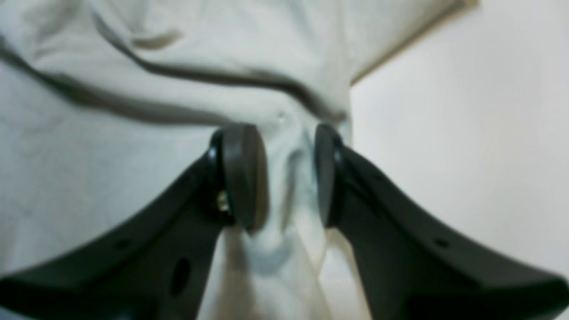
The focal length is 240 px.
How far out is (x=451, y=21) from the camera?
0.116 m

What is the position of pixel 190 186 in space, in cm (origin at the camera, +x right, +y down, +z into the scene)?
(-3.1, 0.9, 8.0)

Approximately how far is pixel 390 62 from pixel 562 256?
12.5 centimetres

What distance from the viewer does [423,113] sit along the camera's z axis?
0.389 feet

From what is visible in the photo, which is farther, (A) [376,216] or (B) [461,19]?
(B) [461,19]

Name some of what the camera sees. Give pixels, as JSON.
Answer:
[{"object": "t-shirt", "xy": [134, 147]}]

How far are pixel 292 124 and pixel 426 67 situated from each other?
0.071 meters

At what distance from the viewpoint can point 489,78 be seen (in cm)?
11.3

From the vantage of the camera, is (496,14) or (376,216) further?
(496,14)

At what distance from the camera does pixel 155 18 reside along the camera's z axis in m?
0.125

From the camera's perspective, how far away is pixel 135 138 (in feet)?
0.425

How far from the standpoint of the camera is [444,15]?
0.383 ft

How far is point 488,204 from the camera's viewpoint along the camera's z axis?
4.62 inches

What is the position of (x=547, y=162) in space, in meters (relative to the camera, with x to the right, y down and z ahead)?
(0.124, 0.001, 0.113)

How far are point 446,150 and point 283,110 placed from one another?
0.081m

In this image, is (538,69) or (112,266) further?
(538,69)

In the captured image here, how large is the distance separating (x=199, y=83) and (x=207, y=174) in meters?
0.059

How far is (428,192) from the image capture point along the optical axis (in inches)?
4.70
